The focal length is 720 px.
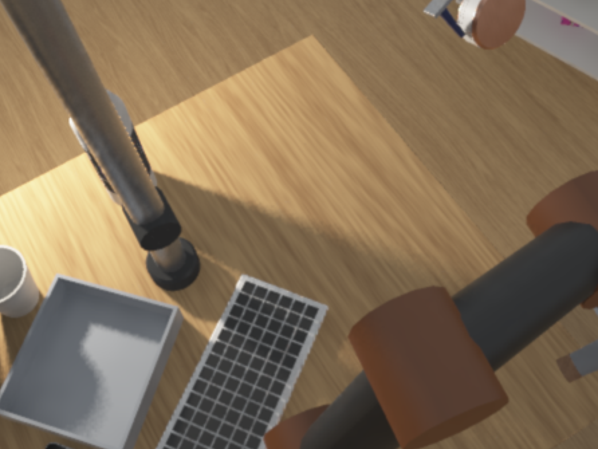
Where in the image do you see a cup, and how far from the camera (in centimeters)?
(0, 280), 102.6 centimeters

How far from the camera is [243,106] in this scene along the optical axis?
1173 mm

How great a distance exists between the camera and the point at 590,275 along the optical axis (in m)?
0.61

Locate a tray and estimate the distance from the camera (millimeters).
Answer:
[90,365], 976 millimeters

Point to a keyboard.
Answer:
(225, 418)

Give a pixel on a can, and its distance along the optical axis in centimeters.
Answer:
[492,12], 90.1 centimeters

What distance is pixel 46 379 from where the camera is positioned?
38.15 inches

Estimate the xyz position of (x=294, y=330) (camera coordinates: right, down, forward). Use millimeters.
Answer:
(-7, 143, 974)

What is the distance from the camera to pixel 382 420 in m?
0.56

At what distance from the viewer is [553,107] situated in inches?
73.89

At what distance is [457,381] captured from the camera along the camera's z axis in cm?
50.4

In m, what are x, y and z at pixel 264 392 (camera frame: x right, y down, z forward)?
(-0.045, 0.217, 0.934)

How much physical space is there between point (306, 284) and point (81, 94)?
47.3 cm

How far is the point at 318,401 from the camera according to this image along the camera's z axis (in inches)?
37.10

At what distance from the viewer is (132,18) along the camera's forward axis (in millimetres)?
2105
